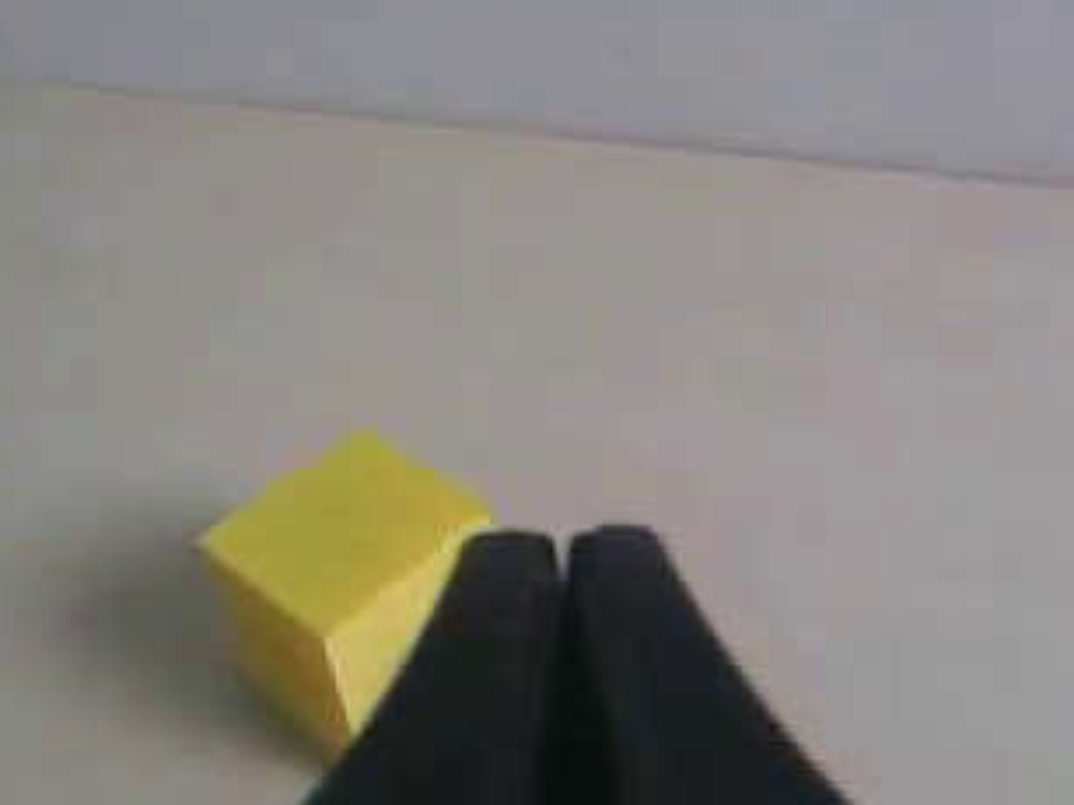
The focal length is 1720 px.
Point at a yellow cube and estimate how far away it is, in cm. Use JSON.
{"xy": [330, 561], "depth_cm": 46.6}
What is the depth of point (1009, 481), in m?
0.530
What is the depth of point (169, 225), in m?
0.736
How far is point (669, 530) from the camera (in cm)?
53.8
